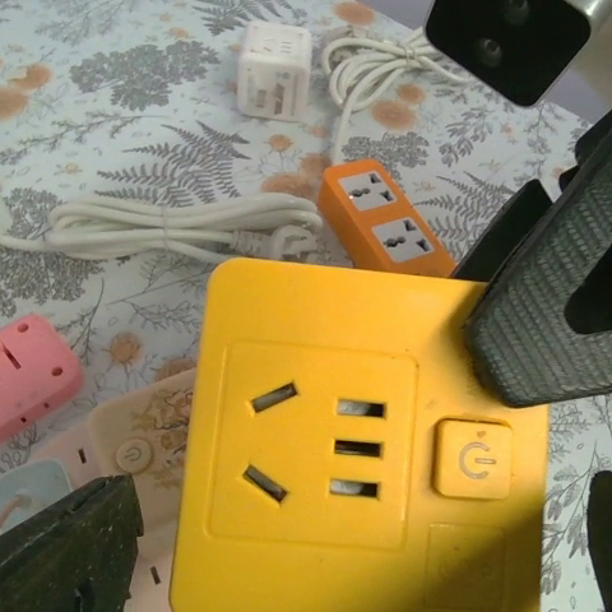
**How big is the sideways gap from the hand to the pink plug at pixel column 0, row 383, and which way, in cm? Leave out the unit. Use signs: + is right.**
-19.0

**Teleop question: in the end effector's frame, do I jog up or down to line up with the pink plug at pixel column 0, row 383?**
down

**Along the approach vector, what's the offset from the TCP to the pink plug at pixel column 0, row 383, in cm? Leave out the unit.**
17.2

